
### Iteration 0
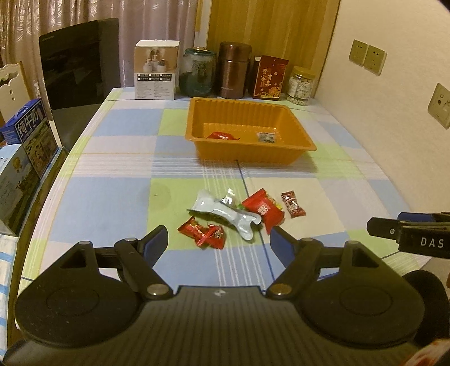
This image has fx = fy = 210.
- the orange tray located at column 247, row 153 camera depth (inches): 16.9

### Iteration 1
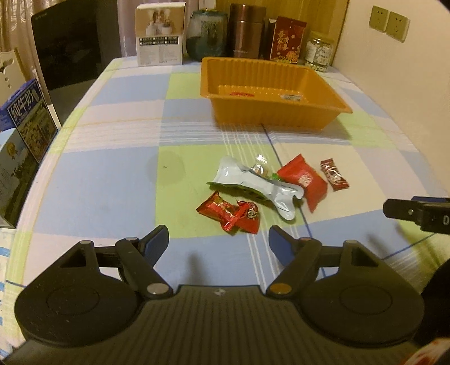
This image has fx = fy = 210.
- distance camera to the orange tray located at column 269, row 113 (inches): 13.2
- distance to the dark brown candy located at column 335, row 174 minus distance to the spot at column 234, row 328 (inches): 9.1

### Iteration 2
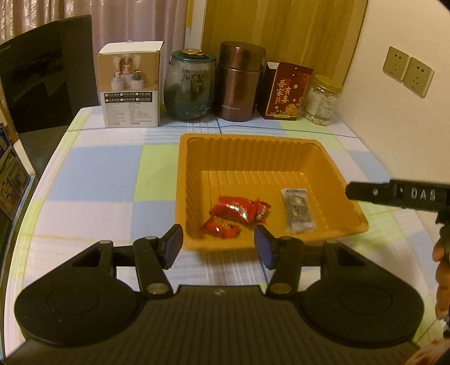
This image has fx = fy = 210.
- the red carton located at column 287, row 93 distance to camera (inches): 19.7
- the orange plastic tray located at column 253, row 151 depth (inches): 14.8
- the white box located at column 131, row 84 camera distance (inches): 14.8

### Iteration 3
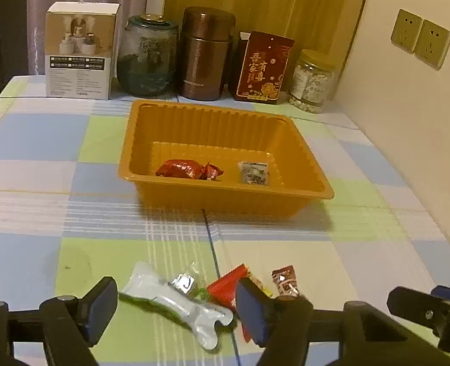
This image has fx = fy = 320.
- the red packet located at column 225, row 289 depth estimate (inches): 12.2

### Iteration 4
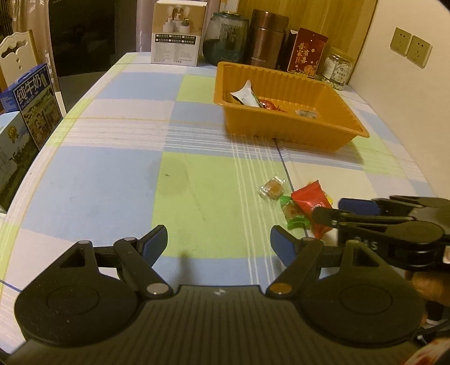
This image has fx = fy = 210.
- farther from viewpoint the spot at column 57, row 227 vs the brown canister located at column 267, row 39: brown canister located at column 267, row 39
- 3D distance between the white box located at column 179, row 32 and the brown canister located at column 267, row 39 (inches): 9.8

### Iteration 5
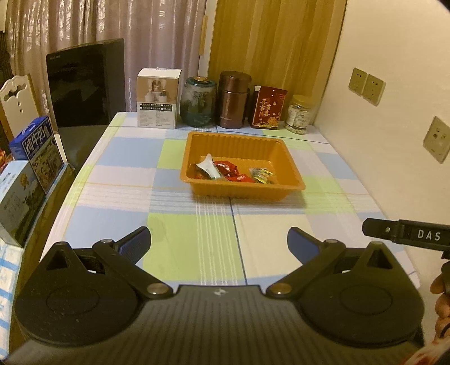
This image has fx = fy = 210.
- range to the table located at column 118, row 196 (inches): 17.0
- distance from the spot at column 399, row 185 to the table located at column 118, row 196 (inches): 29.1
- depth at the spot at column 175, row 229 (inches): 15.5
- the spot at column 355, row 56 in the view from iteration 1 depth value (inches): 22.2
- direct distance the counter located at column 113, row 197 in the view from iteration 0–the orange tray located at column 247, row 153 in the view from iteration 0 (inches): 10.8
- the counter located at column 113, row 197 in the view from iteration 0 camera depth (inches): 13.1
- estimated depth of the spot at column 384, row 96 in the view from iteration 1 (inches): 18.9
